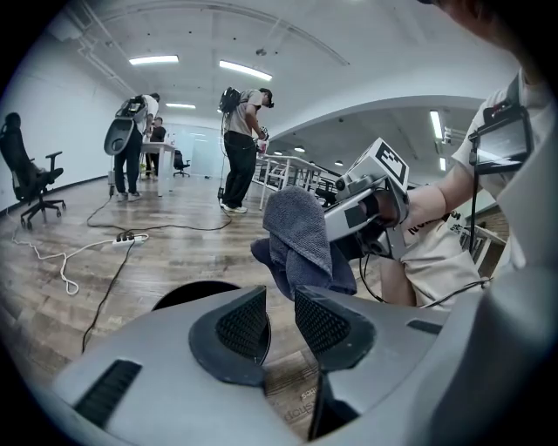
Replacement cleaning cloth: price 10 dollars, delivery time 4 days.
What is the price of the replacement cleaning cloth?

10 dollars

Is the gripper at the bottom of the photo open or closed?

The gripper is open, with a gap between its jaws.

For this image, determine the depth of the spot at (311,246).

108 mm.

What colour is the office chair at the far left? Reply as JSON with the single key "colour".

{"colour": "black"}

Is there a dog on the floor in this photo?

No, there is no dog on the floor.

